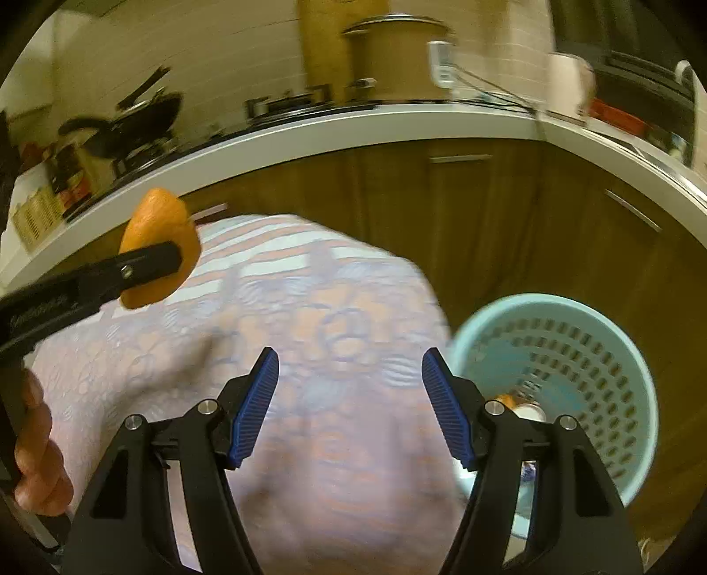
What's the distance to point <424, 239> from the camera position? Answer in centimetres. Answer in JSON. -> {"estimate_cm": 55.8}
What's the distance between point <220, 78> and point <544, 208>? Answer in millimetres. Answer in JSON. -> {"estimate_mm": 1047}
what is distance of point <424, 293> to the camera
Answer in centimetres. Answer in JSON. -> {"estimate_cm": 25.1}
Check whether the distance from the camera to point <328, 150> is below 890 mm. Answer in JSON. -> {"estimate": true}
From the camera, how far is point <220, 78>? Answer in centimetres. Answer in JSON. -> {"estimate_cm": 62.8}
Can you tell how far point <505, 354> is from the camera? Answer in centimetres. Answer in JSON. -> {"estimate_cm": 31.5}
